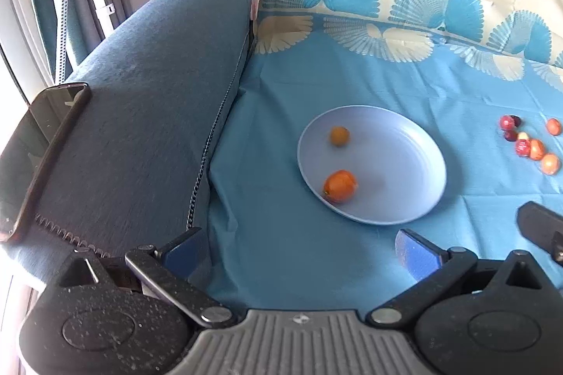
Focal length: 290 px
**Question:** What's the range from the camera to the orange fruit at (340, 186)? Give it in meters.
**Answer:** about 0.329 m

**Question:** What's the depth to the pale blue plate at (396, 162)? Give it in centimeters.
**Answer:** about 38.6 cm

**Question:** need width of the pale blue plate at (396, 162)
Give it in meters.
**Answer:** about 0.199 m

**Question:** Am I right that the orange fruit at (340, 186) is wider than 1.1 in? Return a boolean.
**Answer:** true

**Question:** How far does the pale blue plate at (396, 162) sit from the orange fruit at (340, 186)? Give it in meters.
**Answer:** about 0.107 m

